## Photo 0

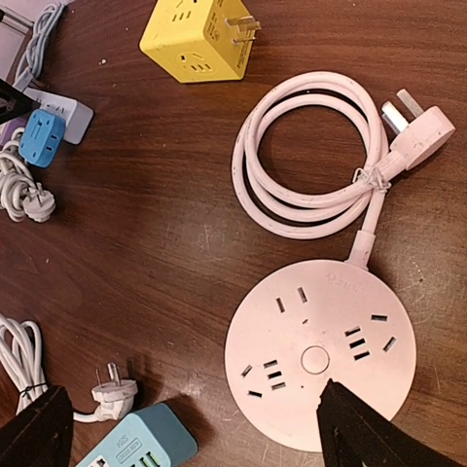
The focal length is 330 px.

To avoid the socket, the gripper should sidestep left.
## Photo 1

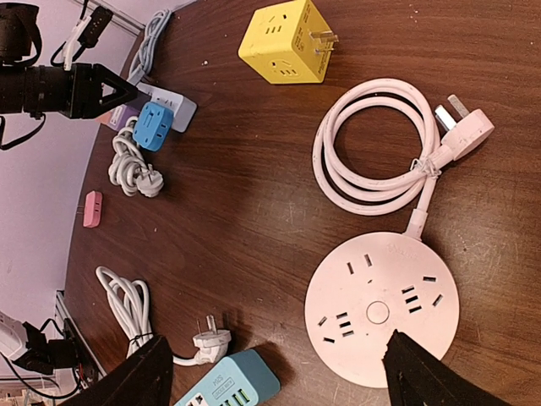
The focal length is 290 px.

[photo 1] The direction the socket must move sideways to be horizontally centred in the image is left.
